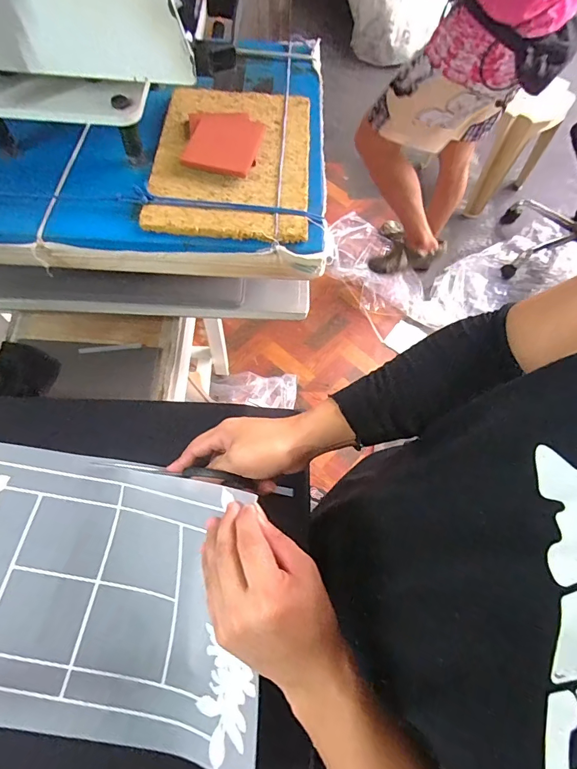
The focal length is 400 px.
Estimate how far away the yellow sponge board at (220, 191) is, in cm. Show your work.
Endpoints: (152, 165), (308, 165)
Actual size ≈ 19.4 cm
Size in pixels = 308 - 152 = 156 px
Distance = focal length · actual size / size in pixels = 400 · 19.4 / 156 = 49.7 cm
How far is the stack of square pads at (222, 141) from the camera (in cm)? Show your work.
Endpoints: (185, 146), (260, 146)
Actual size ≈ 9.3 cm
Size in pixels = 260 - 185 = 75 px
Distance = focal length · actual size / size in pixels = 400 · 9.3 / 75 = 49.6 cm
